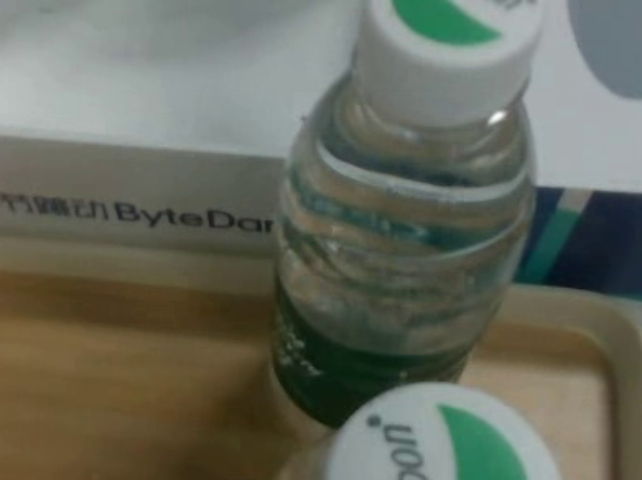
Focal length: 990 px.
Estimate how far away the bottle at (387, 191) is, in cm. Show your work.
True span ≈ 5.6 cm
Opposite edges: (282, 187), (533, 198)
Apparent span = √((533 − 282)² + (198 − 187)²) = 251 px
Distance = focal length × true span / apparent span = 990 × 5.6 / 251 = 22.1 cm
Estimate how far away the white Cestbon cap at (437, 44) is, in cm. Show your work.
True span ≈ 3.0 cm
Opposite edges: (358, 44), (535, 44)
Apparent span = 535 − 358 = 177 px
Distance = focal length × true span / apparent span = 990 × 3.0 / 177 = 16.8 cm
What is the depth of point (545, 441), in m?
0.34
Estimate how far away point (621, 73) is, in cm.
37.7
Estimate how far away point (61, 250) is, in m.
0.36
